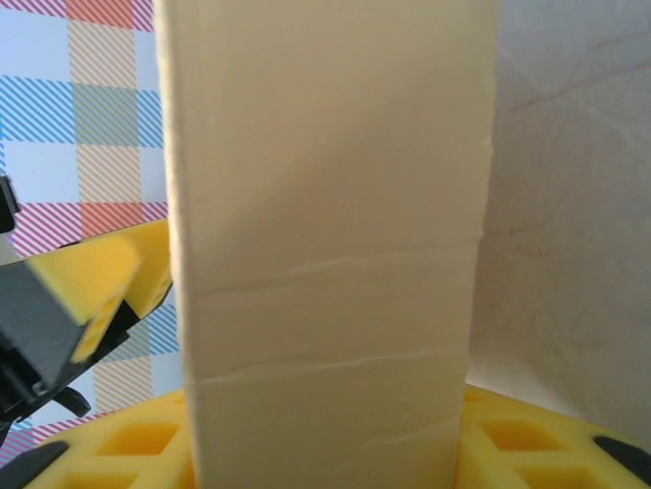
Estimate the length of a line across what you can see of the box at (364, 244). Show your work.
True span ≈ 4.8 cm
Edge pixels: (171, 244), (478, 244)
Span in the image = 478 - 171 = 307 px
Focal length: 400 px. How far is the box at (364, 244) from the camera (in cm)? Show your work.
Depth = focal length × true span / span in the image = 400 × 4.8 / 307 = 6.3 cm
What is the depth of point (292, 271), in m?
0.060
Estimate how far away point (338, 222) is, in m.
0.060
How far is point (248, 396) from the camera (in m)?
0.063
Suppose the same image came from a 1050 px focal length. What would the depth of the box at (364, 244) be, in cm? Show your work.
Depth = focal length × true span / span in the image = 1050 × 4.8 / 307 = 16.4 cm
